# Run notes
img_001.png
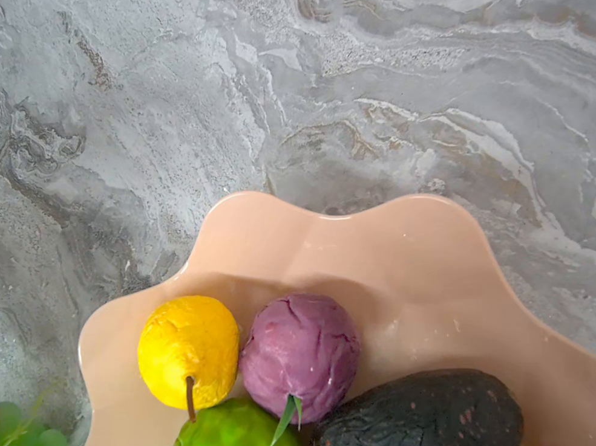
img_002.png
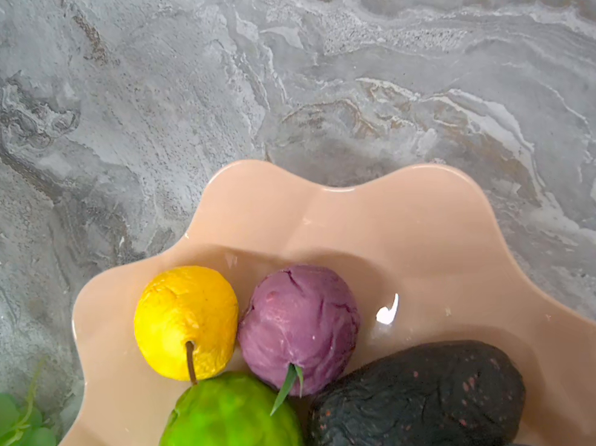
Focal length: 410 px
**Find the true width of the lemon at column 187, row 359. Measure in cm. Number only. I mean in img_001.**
4.6

